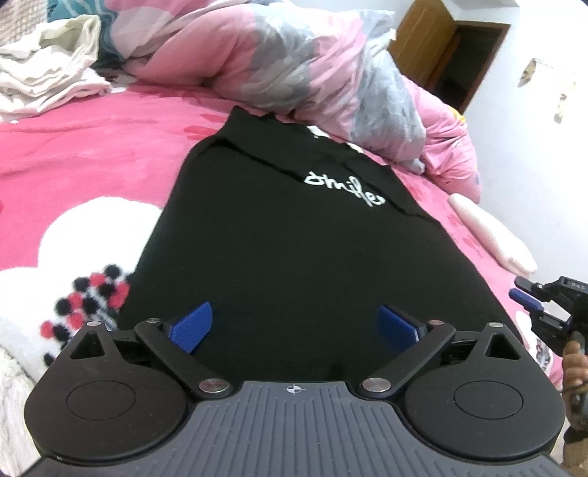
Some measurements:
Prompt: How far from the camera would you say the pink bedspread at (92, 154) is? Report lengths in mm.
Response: 198 millimetres

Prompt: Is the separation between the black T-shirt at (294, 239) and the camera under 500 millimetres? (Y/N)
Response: Y

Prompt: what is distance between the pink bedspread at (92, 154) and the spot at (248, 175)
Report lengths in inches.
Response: 7.0 inches

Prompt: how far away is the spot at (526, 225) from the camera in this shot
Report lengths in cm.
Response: 115.4 centimetres

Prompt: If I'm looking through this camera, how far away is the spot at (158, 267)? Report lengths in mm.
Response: 155 millimetres

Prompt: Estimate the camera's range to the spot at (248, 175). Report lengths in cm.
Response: 30.7 centimetres

